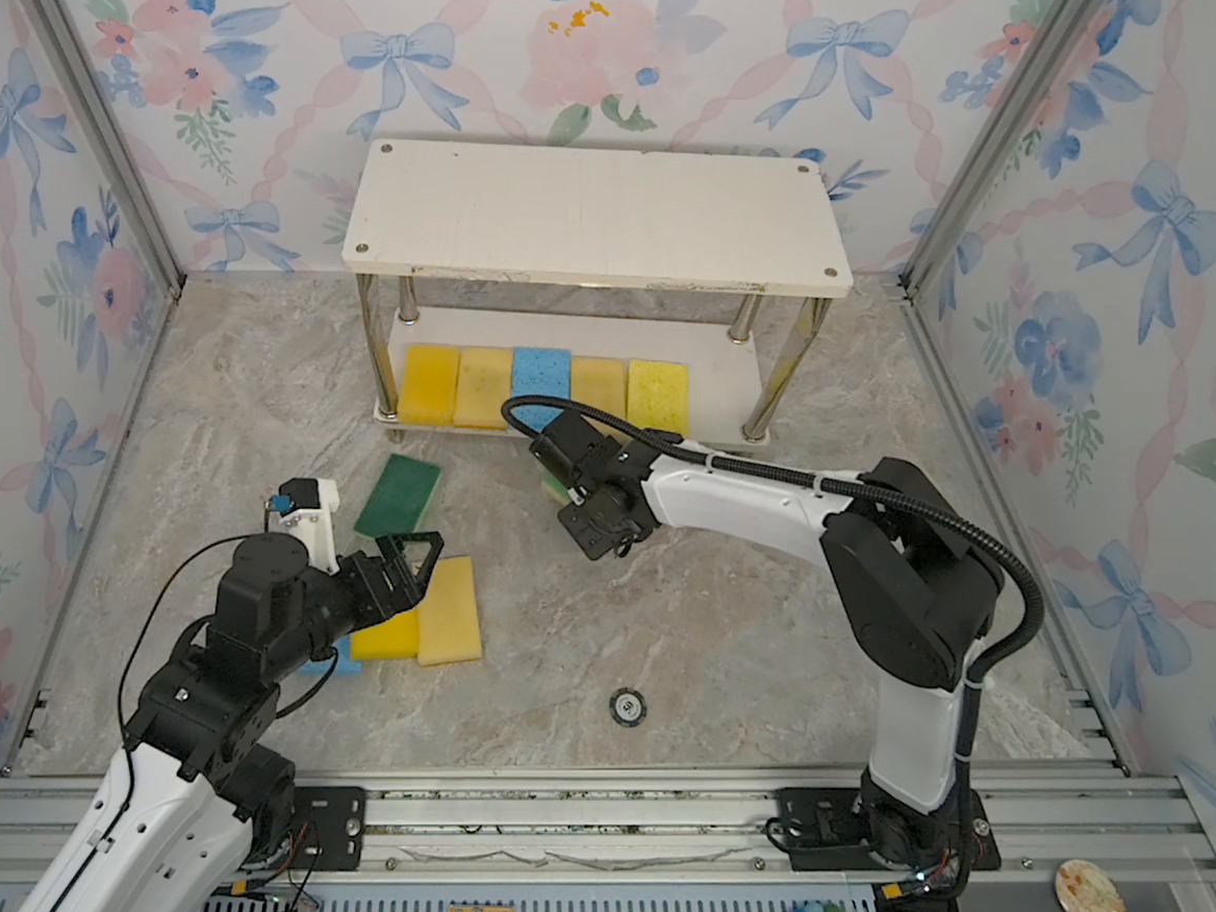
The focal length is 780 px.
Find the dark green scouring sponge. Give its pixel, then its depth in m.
(404, 486), 0.980 m
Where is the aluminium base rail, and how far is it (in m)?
(582, 856), 0.744 m
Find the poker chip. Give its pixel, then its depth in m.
(626, 708), 0.830 m
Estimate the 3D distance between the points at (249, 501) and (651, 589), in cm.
50.9
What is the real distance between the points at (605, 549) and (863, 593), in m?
0.361
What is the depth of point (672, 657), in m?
0.869
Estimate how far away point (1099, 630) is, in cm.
89.4
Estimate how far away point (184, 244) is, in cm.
121.5
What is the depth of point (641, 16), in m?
0.947
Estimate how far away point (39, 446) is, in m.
0.920
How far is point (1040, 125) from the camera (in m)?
0.997
